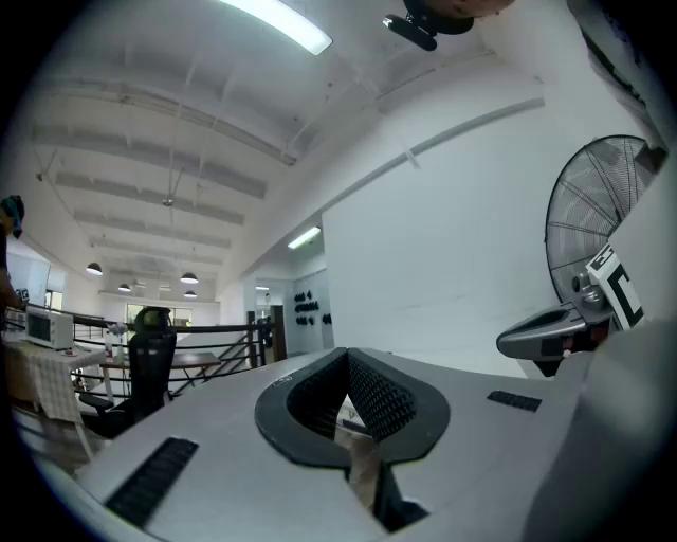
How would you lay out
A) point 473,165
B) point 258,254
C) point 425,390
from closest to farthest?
1. point 425,390
2. point 473,165
3. point 258,254

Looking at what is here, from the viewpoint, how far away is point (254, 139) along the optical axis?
162.3 cm

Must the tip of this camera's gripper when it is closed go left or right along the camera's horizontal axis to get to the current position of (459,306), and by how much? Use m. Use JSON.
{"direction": "right", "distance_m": 0.638}

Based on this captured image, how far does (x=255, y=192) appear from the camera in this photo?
104.94 inches

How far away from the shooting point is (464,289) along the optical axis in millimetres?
753

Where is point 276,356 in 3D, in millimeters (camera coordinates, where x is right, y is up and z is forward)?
(-890, -1171, 1929)

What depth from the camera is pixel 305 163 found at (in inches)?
77.07

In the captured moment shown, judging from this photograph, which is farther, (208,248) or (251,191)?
(208,248)

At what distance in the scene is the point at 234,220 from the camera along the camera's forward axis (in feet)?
10.610

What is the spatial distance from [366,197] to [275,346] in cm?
210.2

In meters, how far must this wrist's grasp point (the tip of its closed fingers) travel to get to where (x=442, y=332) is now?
0.935

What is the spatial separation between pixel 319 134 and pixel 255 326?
268.9cm

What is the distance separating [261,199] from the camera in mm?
2826

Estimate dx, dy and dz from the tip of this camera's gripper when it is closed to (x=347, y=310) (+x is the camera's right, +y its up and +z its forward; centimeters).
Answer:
(3.3, -27.3, 114.4)

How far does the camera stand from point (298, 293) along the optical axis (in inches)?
169.14

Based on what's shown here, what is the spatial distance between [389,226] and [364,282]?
1.484ft

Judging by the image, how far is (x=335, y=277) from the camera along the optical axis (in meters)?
1.381

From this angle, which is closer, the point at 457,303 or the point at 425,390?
the point at 425,390

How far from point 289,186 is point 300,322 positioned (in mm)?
3325

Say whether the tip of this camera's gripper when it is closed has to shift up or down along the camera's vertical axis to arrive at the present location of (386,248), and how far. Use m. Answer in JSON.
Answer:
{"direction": "up", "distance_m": 0.207}

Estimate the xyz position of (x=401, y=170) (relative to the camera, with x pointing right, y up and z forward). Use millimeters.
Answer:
(455, 765, 1084)

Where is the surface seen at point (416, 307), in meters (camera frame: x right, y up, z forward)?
(0.453, -0.232, 0.920)

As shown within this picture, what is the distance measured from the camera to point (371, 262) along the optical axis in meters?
1.171

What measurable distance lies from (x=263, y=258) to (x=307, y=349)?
267.3 centimetres

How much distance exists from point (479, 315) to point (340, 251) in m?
1.108

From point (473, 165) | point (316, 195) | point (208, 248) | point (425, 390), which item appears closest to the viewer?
point (425, 390)

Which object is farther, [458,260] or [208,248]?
[208,248]
